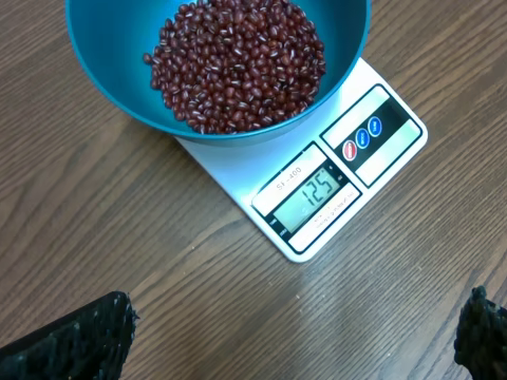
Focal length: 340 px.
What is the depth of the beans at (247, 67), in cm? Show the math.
Actual size ≈ 12.3 cm
Opposite edges: (151, 67), (325, 67)
Apparent size = 325 − 151 = 174 px
Distance = focal length × actual size ÷ apparent size = 340 × 12.3 ÷ 174 = 24.0 cm
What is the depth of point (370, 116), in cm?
27.2
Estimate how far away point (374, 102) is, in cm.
27.4
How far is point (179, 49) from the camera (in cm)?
24.1
